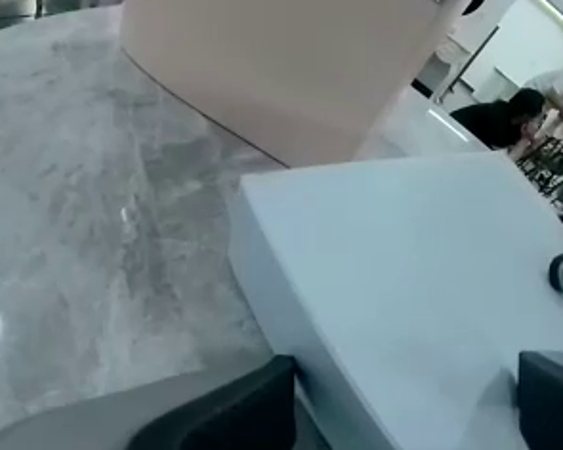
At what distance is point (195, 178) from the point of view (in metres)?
0.185

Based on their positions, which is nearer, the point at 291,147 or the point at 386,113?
the point at 386,113

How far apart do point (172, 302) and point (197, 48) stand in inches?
6.37

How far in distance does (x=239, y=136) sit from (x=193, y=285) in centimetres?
11.7

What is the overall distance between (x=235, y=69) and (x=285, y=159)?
69 mm

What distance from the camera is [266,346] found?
14.0cm

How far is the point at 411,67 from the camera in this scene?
0.132m

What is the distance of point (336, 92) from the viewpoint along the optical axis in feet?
0.530

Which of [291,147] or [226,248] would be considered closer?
[226,248]

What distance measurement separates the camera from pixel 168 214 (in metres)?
0.165

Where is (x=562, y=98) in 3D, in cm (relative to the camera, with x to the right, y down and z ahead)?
(200.3, -100.8, 134.1)

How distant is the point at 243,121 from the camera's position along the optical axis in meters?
0.208

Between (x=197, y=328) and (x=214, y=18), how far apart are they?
0.589 feet

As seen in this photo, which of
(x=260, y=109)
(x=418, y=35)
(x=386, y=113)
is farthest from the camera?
(x=260, y=109)

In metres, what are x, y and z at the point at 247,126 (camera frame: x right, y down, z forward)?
(-0.027, -0.068, 0.209)

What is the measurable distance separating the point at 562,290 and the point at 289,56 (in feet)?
0.726

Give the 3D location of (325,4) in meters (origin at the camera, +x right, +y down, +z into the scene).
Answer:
(0.014, -0.118, 0.134)

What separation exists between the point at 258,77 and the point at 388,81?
0.276ft

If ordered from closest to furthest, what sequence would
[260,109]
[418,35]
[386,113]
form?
1. [418,35]
2. [386,113]
3. [260,109]

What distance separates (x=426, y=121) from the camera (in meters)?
0.386

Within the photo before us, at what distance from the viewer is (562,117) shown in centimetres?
141.8

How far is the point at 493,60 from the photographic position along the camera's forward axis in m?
3.689

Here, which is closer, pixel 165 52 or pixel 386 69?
pixel 386 69
